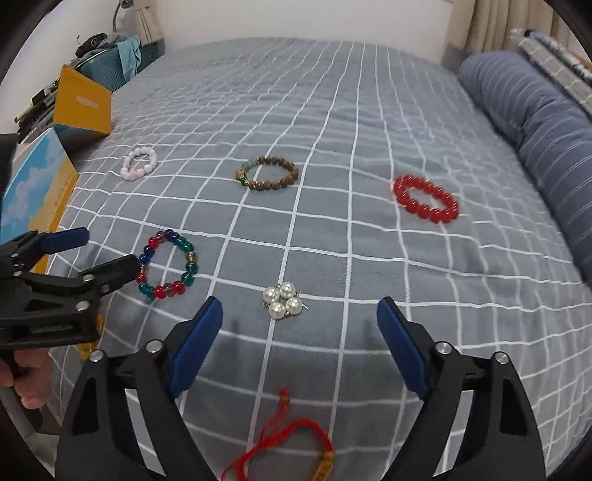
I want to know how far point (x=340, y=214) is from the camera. Looks like 8.0 inches.
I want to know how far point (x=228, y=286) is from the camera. Looks like 6.3 inches.
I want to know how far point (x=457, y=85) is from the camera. Looks like 22.0 inches.
